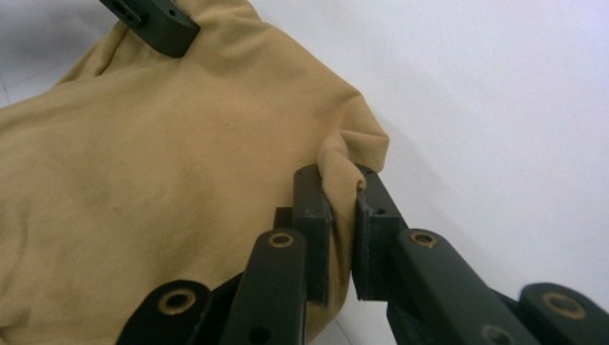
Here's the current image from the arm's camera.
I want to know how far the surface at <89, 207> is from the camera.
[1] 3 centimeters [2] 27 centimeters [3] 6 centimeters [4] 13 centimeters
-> [4] 13 centimeters
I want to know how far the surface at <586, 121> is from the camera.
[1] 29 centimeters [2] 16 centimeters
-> [2] 16 centimeters
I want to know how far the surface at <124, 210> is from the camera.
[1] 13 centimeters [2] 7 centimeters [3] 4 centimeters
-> [1] 13 centimeters
